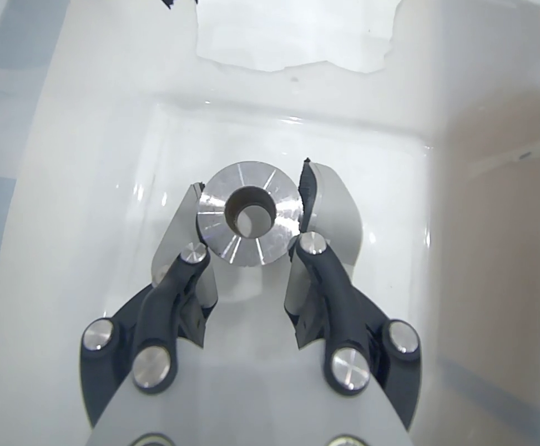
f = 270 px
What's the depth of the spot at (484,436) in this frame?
It's roughly 11.3 cm from the lens.
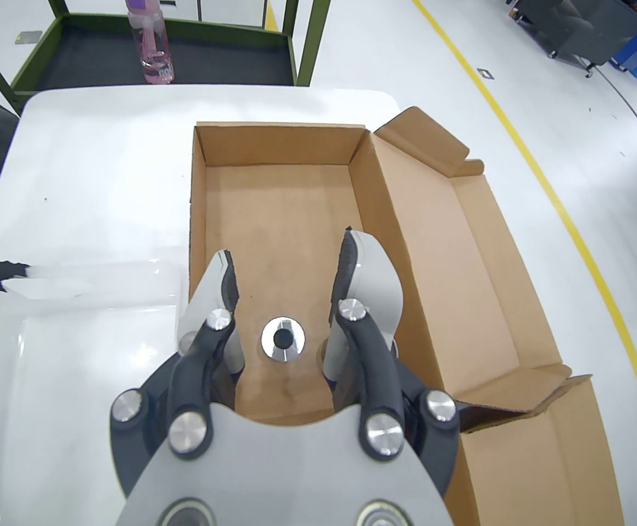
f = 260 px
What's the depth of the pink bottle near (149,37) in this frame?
It's roughly 51.9 cm from the lens.
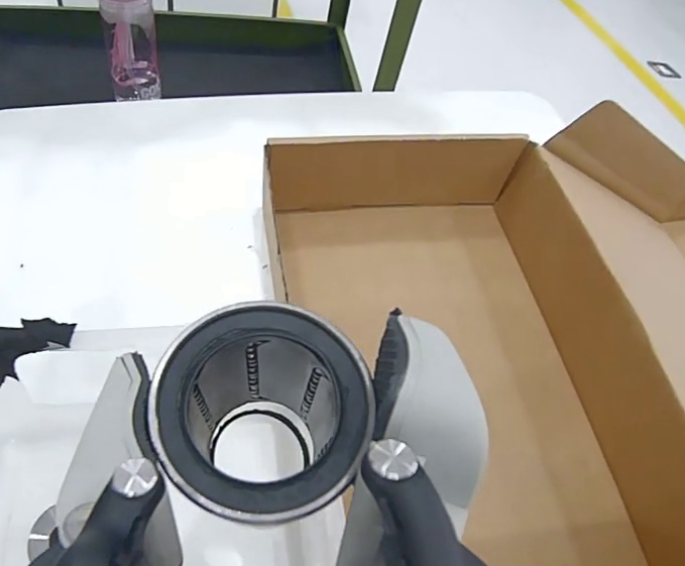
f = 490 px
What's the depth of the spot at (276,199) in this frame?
It's roughly 40.3 cm from the lens.
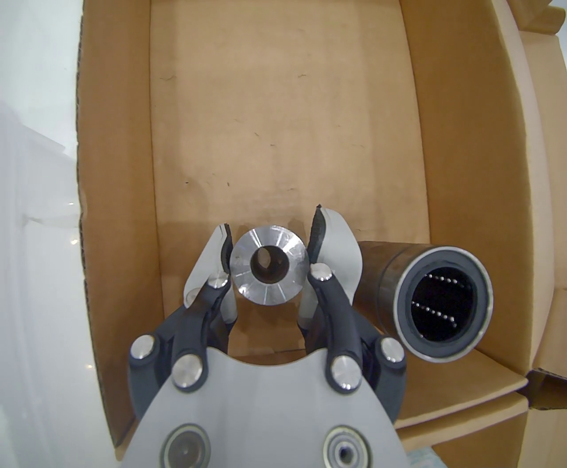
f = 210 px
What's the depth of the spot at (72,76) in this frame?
It's roughly 8.0 cm from the lens.
